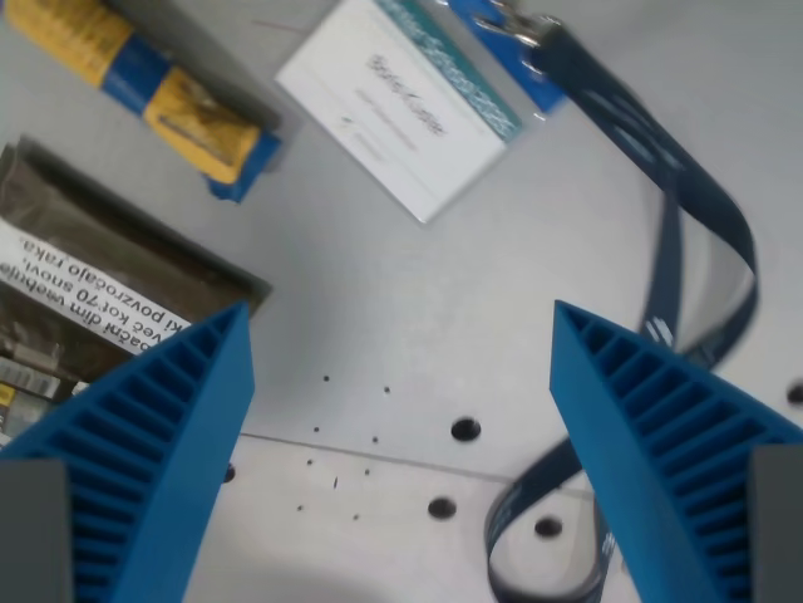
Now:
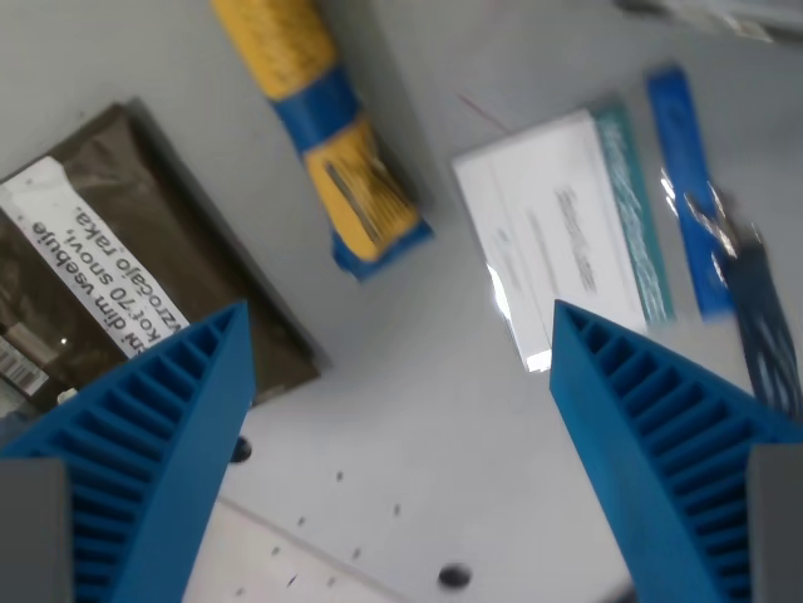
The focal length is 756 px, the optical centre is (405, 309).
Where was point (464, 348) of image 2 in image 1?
[366, 228]
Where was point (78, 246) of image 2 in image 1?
[36, 269]
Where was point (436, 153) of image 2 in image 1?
[257, 75]
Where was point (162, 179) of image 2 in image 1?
[67, 189]
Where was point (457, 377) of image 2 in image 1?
[374, 255]
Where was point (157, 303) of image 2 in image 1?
[113, 291]
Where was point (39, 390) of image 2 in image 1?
[56, 392]
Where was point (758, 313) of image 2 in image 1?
[587, 88]
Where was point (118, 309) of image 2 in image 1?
[89, 308]
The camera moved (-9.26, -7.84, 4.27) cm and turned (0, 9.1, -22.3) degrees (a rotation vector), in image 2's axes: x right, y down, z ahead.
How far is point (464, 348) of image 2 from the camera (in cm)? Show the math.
In image 1: (366, 228)
Lens distortion: small
With the camera's turn undone = (366, 228) rotated by (0, -9.1, 22.3) degrees = (281, 194)
Shift in x = 281 - 464 = -183 px
Pixels from centre = 281 - 405 = -124 px
Depth = (focal length × move right - pixels from centre × move ahead) / shift = (756 × (-9.26) - (-124) × 4.27) / (-183) = (-7000.56 - (-529.48)) / (-183) = -6471.08 / (-183) = 35.4 cm
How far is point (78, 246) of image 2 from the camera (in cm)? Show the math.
In image 1: (36, 269)
Lens distortion: small
With the camera's turn undone = (36, 269) rotated by (0, -9.1, 22.3) degrees = (-75, 91)
Shift in y = 91 - 246 = -155 px
Pixels from centre = 91 - 309 = -218 px
Depth = (focal length × move down - pixels from centre × move ahead) / shift = (756 × (-7.84) - (-218) × 4.27) / (-155) = (-5927.04 - (-930.86)) / (-155) = -4996.18 / (-155) = 32.2 cm
